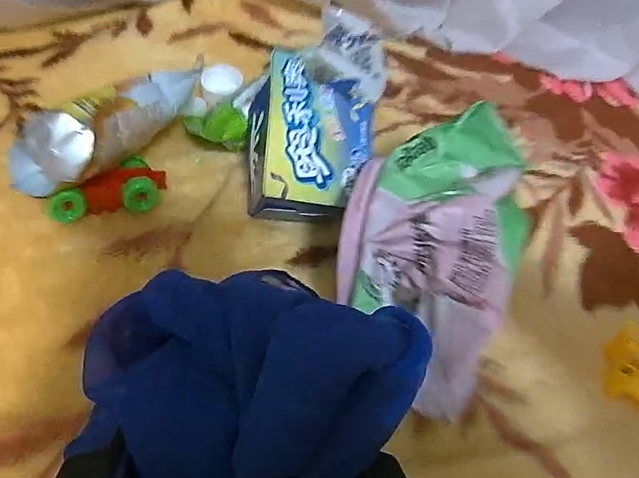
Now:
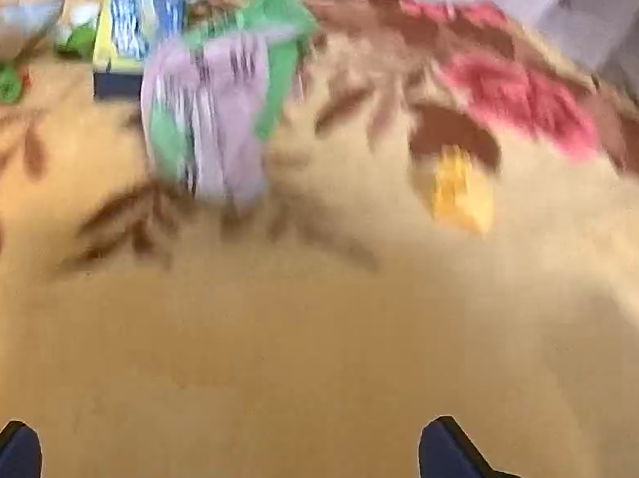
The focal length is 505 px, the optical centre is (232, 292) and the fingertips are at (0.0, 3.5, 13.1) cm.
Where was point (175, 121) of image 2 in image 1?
[381, 296]
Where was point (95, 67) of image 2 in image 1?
[262, 183]
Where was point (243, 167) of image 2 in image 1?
[463, 378]
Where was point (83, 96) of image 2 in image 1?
[234, 208]
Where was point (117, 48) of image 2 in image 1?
[293, 167]
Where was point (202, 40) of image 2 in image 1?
[413, 188]
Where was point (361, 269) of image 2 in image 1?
out of view
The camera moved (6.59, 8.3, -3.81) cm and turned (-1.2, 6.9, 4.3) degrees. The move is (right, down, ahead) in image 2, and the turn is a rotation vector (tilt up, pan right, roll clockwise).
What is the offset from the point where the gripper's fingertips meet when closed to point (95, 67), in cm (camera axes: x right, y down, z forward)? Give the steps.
In image 1: (262, 183)
Lens distortion: too large to triangulate
Estimated depth ≈ 27.3 cm
Right of the camera ≈ -8.2 cm
Down from the camera ≈ -13.5 cm
Offset = (right, down, depth) − fingertips = (-8.2, -13.5, 27.3) − (0.0, 3.5, 13.1) = (-8.2, -17.0, 14.2) cm
Between the fingers? no
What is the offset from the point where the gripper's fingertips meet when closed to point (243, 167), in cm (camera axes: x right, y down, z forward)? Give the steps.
In image 1: (463, 378)
Lens distortion: large, but it has little effect on this depth
With the camera's turn undone = (463, 378) rotated by (1.2, -6.9, -4.3) degrees = (397, 349)
Shift in y = 349 − 167 = 182 px
Pixels from centre = 349 − 292 = 57 px
Depth = (focal length × move down − pixels from centre × move ahead) ÷ shift = (505 × 8.3 − 57 × (-3.81)) ÷ 182 = (4191.5 − (-217.17)) ÷ 182 = 4408.67 ÷ 182 = 24.2 cm
Right of the camera ≈ 0.5 cm
Down from the camera ≈ -6.2 cm
Offset = (right, down, depth) − fingertips = (0.5, -6.2, 24.2) − (0.0, 3.5, 13.1) = (0.5, -9.7, 11.1) cm
Between the fingers? no
